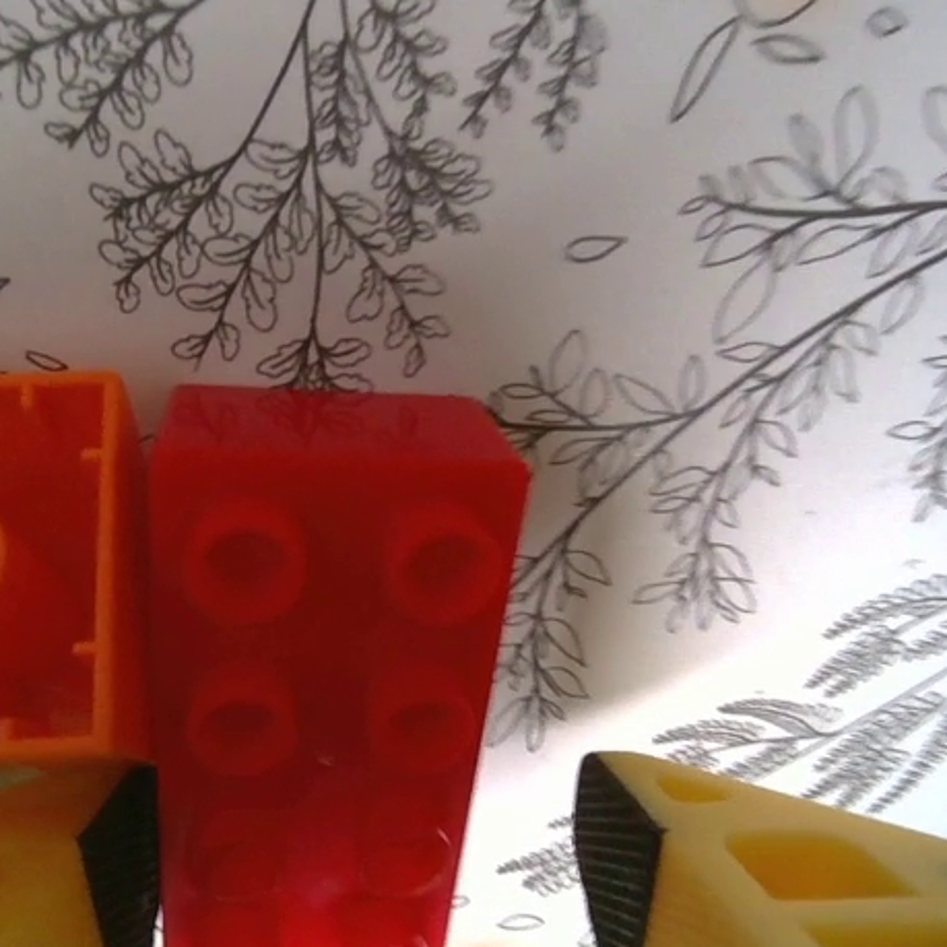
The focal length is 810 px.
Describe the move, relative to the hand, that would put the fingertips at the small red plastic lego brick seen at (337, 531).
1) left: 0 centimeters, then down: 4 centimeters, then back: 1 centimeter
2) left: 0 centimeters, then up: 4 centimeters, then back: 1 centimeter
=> 2)
